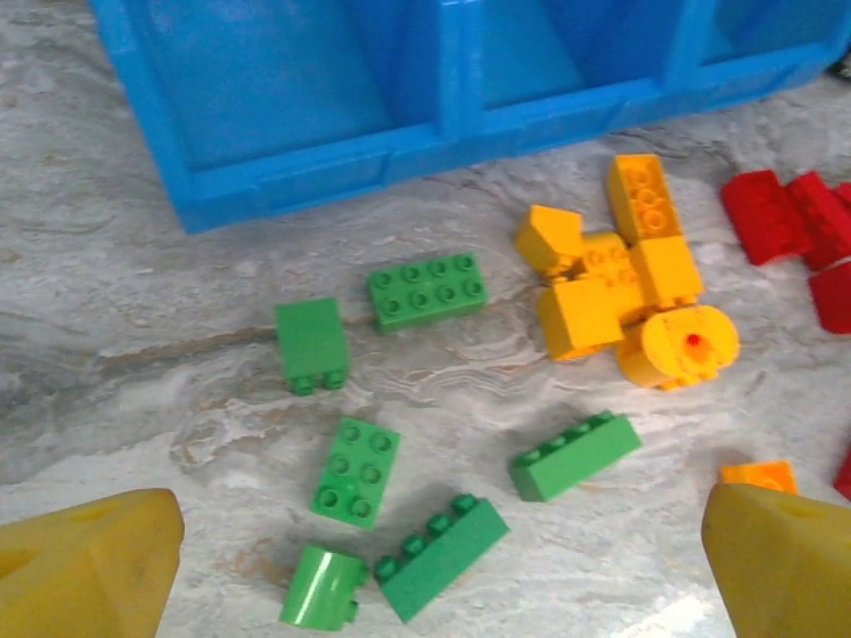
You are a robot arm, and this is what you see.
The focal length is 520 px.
After spinning the image a full circle, would the blue tray located at 275,106 lie right or left of centre?
left
Starting at the middle of the photo, does the path to the blue tray located at 275,106 head away from or towards the left border?
towards
